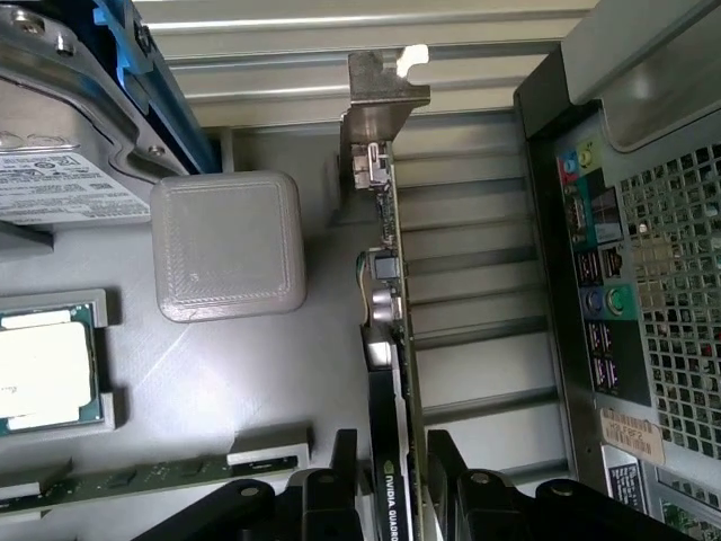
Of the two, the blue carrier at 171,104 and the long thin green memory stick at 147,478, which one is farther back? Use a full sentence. Seen from the camera, of the blue carrier at 171,104 and the long thin green memory stick at 147,478 the further one is the long thin green memory stick.
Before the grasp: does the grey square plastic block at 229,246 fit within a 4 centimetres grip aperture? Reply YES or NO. YES
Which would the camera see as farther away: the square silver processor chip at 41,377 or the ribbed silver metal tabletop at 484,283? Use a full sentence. Between the ribbed silver metal tabletop at 484,283 and the square silver processor chip at 41,377, the one that lies farther from the camera is the ribbed silver metal tabletop.
